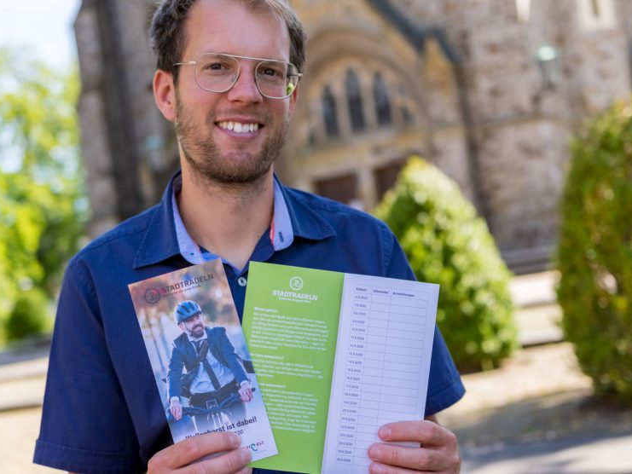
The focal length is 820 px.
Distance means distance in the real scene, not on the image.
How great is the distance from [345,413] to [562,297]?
493cm

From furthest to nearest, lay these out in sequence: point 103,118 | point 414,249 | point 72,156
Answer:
point 72,156, point 103,118, point 414,249

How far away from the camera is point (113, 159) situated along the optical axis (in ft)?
80.1

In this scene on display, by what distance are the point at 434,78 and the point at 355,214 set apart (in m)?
18.9

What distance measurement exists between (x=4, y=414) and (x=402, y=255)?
9896 mm

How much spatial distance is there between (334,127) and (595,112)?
22.8 ft

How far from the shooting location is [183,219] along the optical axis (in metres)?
2.17

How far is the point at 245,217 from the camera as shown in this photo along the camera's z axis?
6.90 feet

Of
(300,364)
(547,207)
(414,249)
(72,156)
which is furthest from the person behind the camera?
(72,156)

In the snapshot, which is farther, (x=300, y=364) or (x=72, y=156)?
(x=72, y=156)

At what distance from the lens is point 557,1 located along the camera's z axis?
72.3 feet

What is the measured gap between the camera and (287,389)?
6.11 ft

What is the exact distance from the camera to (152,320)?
6.00 ft

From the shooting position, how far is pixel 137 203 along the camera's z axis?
965 inches

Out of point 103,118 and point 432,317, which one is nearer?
point 432,317

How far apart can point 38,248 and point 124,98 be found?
20.4 meters

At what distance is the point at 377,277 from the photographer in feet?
6.20

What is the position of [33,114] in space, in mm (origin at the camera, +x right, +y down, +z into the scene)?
(-12859, -5575, 37074)

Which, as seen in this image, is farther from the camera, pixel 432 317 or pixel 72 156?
pixel 72 156

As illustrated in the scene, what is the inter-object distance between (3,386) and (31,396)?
2760 millimetres

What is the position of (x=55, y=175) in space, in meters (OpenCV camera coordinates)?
(-13.02, -3.10, 40.76)

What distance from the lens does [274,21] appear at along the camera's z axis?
2.02 metres

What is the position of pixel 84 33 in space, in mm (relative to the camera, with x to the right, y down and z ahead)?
(-6807, -5968, 23893)
